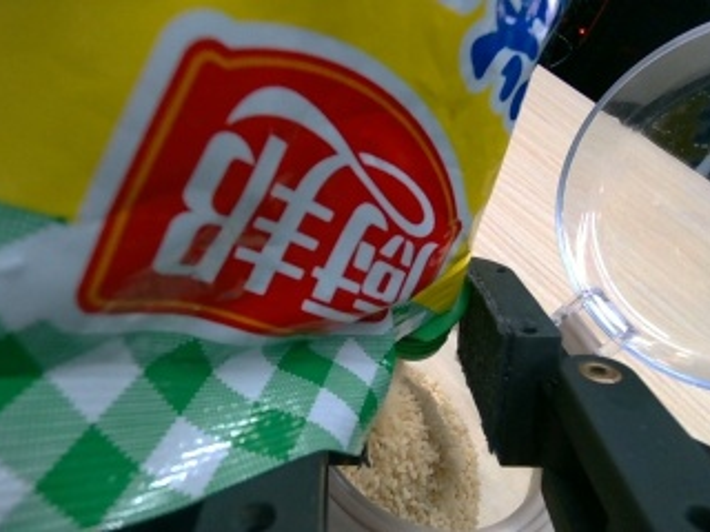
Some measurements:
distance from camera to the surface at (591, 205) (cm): 13.0
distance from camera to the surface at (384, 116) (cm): 7.0
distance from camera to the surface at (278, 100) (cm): 6.1
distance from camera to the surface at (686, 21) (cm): 148.4
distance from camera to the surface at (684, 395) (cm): 26.4
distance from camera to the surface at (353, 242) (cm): 7.8
